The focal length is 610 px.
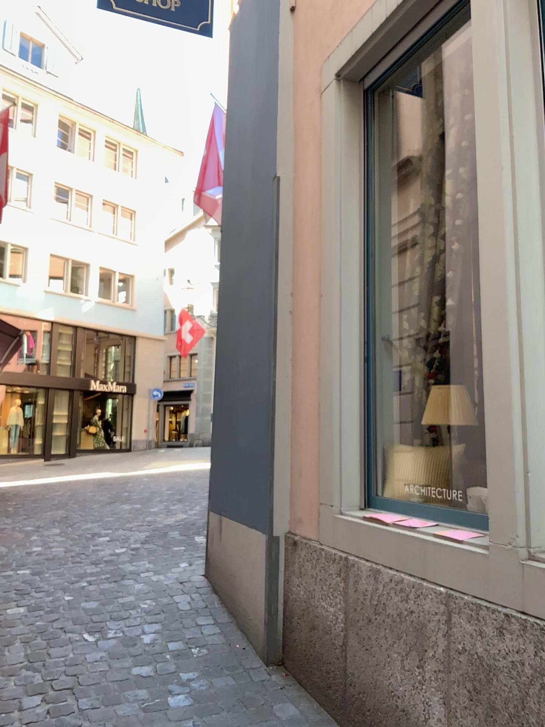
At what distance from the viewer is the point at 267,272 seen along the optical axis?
337 centimetres

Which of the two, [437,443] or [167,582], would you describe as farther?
[167,582]

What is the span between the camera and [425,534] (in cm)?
210

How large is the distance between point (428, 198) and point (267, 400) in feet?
4.25

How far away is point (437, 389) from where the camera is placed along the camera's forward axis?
2.48m

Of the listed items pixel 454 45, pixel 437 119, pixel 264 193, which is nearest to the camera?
pixel 454 45

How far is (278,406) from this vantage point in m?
3.09

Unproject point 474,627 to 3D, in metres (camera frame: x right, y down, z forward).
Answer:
(0.59, 0.78, 1.80)

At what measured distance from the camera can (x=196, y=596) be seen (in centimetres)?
369

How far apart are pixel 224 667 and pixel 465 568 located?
152 centimetres

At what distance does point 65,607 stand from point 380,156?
117 inches

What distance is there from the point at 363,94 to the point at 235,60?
1.55m

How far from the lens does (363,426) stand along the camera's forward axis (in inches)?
106

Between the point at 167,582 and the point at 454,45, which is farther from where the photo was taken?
the point at 167,582

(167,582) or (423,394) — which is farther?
(167,582)

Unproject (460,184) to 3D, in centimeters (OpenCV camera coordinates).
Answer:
(85, -80, 279)

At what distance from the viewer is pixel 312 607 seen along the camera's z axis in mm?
2707

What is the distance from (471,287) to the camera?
262cm

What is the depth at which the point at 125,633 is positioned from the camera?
10.4ft

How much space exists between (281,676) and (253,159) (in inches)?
110

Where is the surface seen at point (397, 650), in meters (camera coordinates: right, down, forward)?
(0.43, 0.99, 2.11)

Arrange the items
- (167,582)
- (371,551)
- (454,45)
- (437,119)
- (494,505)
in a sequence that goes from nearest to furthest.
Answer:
(494,505)
(371,551)
(454,45)
(437,119)
(167,582)

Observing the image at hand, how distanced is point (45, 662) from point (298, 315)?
202 centimetres
